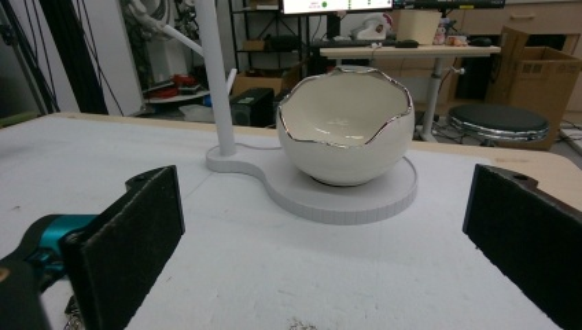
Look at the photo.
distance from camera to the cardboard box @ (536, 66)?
1592 mm

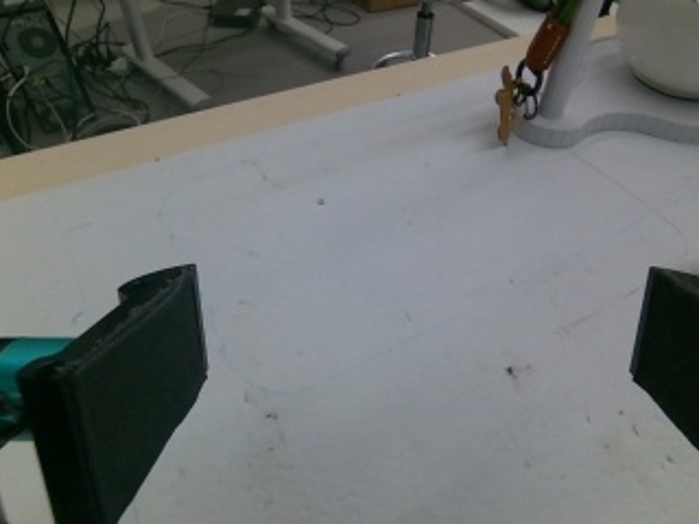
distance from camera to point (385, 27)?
2033 mm

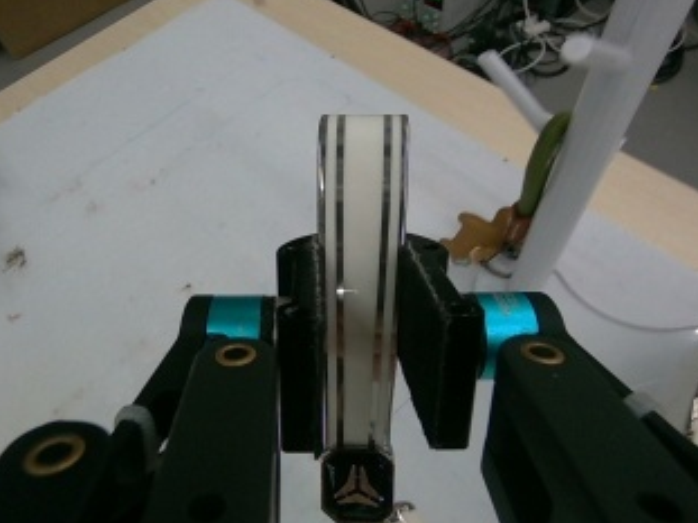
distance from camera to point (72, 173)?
418 mm

